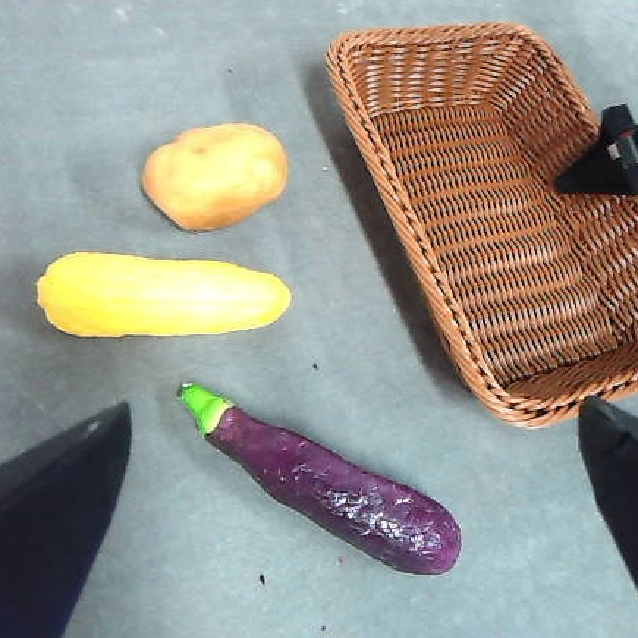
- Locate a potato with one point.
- (216, 175)
